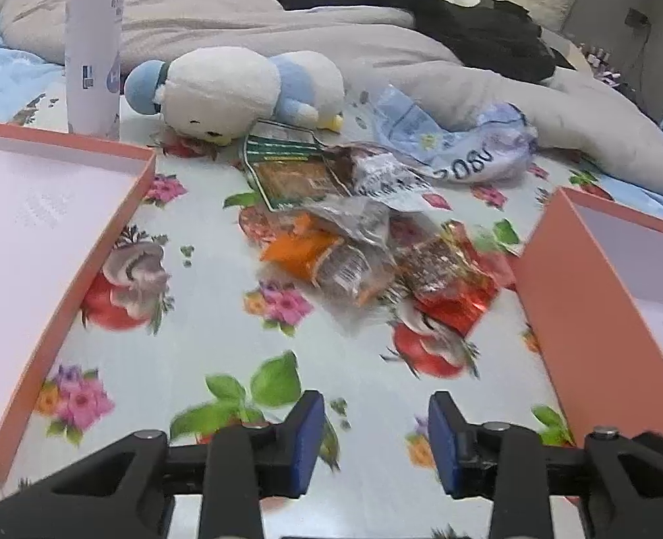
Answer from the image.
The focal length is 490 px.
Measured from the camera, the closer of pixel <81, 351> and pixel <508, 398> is pixel <81, 351>.
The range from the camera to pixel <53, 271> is 35.9 centimeters.
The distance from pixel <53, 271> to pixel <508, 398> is 38.8 centimeters.
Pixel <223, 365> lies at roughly 34.0 centimeters from the camera.
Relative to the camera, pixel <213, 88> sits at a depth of 47.8 centimeters.
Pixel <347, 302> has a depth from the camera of 42.0 centimeters.
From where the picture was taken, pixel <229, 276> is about 40.8 centimeters away.
